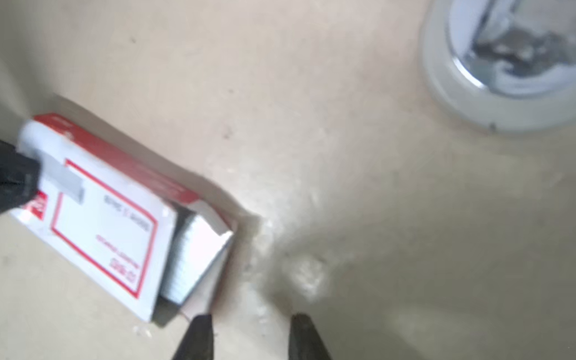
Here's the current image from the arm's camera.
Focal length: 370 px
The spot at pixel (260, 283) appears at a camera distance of 11.7 centimetres.
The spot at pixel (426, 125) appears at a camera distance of 9.3 centimetres.
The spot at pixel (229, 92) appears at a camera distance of 10.8 centimetres.
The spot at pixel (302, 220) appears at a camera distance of 10.8 centimetres.
